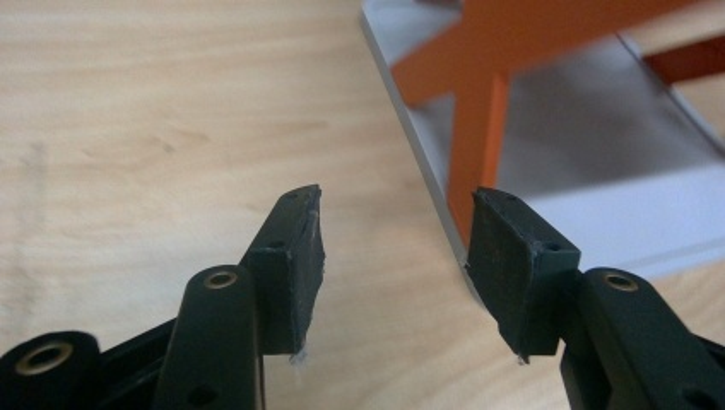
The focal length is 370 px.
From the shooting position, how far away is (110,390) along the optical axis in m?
0.06

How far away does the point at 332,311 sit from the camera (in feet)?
0.58

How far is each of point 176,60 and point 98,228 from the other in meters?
0.12

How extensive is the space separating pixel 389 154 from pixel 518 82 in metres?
0.12

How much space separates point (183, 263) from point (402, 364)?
0.372 ft

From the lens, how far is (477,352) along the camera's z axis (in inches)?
7.06

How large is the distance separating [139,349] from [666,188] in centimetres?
30.3

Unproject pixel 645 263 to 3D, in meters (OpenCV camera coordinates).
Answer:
(0.163, 0.034, 0.211)

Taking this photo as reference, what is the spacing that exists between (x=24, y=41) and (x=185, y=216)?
0.16 metres

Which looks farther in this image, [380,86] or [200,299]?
[380,86]

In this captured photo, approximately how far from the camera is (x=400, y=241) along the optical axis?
0.20 m

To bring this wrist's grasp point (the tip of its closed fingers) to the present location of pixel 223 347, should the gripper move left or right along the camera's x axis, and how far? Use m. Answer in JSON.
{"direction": "left", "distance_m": 0.030}

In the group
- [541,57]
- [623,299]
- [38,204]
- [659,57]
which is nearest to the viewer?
[623,299]

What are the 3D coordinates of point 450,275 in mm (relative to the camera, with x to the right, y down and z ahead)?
(47, 37, 197)

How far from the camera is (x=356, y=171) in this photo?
22.0cm

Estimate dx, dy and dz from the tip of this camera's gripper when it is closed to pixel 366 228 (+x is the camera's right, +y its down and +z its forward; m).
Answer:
(-0.007, 0.005, 0.089)

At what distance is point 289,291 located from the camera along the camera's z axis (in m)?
0.07

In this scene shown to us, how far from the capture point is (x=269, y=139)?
22.1cm

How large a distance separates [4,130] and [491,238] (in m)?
0.25

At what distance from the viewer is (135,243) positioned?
0.582 feet

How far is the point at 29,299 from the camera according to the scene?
6.20 inches

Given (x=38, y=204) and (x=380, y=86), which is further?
(x=380, y=86)

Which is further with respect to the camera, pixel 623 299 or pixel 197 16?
pixel 197 16

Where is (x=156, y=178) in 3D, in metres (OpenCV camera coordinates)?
(-0.109, -0.014, 0.196)

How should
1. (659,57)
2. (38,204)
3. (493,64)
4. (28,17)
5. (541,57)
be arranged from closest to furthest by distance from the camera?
(541,57), (493,64), (38,204), (28,17), (659,57)

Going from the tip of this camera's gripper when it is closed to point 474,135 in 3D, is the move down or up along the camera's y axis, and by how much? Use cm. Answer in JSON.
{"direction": "up", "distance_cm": 4.0}

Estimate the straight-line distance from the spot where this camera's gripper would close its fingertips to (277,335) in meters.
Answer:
0.05
